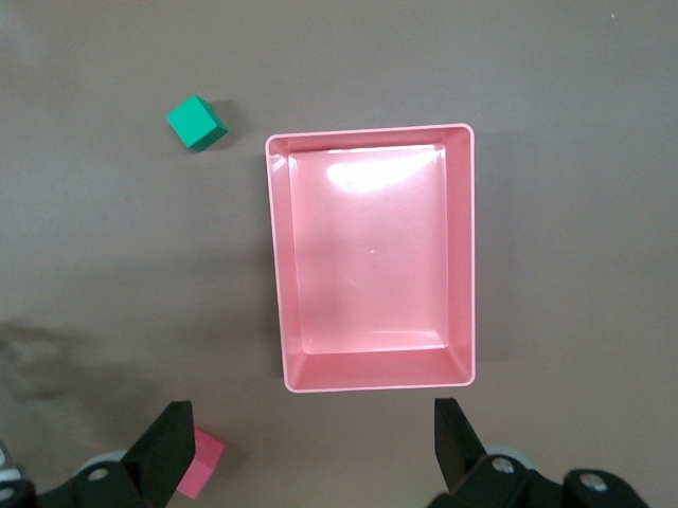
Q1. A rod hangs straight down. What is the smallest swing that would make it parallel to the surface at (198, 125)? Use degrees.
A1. about 88 degrees

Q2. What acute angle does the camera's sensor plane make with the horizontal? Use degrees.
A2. about 10 degrees

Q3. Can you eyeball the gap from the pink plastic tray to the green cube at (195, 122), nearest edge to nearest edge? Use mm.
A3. about 75 mm

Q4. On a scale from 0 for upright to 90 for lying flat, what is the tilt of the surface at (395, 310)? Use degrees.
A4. about 89 degrees

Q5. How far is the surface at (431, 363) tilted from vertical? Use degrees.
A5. about 4 degrees

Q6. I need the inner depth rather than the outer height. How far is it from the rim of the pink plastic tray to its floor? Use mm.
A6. about 96 mm

